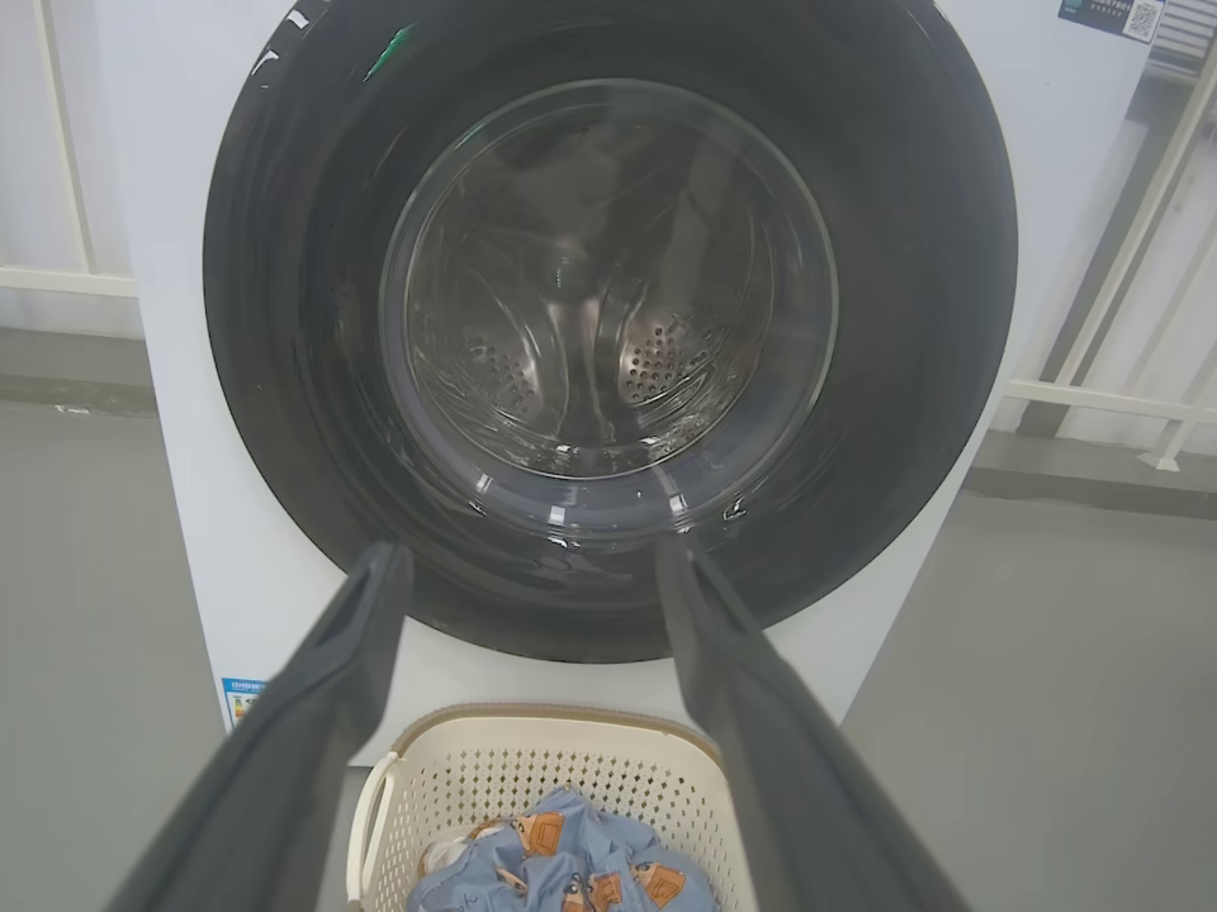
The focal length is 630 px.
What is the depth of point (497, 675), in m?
0.540
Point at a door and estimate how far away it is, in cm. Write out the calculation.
Location: (908, 318)
Edge pixels: (208, 331), (1007, 331)
Apparent size = 1007 - 208 = 799 px
True size: about 46.4 cm
Depth = focal length * true size / apparent size = 630 * 46.4 / 799 = 36.6 cm
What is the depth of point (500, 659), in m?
0.532
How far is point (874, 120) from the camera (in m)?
0.323
